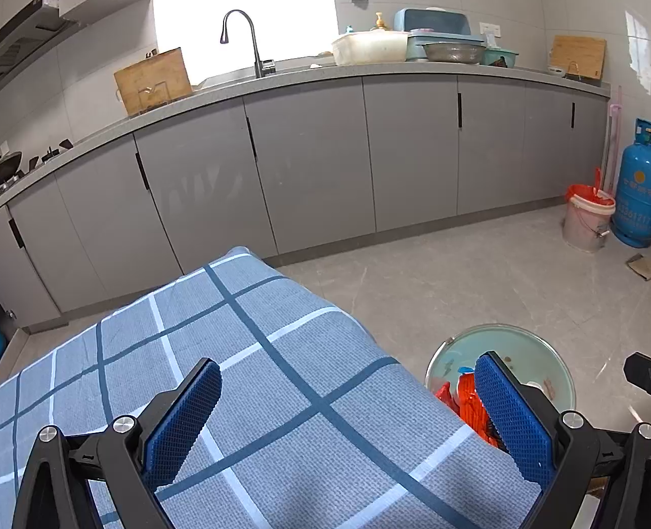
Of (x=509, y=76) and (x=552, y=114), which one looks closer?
(x=509, y=76)

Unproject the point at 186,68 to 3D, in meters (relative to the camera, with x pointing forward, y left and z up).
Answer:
(1.254, 0.723, 0.997)

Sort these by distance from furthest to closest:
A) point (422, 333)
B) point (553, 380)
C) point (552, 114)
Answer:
point (552, 114), point (422, 333), point (553, 380)

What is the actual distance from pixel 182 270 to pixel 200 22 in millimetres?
1260

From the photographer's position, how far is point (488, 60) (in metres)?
1.14

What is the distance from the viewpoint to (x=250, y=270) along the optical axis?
0.46 meters

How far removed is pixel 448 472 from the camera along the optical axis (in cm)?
18.2

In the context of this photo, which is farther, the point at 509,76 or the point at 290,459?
the point at 509,76

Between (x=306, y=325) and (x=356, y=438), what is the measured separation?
0.15 m

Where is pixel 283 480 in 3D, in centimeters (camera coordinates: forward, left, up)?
(20.4, 3.7, -17.0)

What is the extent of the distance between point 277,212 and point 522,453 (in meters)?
1.18

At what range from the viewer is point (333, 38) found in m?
1.31

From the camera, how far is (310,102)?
3.247ft

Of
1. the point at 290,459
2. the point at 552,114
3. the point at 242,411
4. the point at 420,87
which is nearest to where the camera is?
the point at 290,459

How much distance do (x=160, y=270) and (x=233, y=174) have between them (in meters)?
0.53

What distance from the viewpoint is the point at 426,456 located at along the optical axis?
198mm

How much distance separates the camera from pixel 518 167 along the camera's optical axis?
1.27 m

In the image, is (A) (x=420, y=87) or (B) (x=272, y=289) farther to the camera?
(A) (x=420, y=87)

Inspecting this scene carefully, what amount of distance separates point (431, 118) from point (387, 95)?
0.20m

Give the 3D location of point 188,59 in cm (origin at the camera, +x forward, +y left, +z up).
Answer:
(123.3, 71.6, 103.9)

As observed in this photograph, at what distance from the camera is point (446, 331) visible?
0.92 m

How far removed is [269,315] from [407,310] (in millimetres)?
745

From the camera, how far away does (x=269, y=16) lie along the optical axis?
1.19 meters
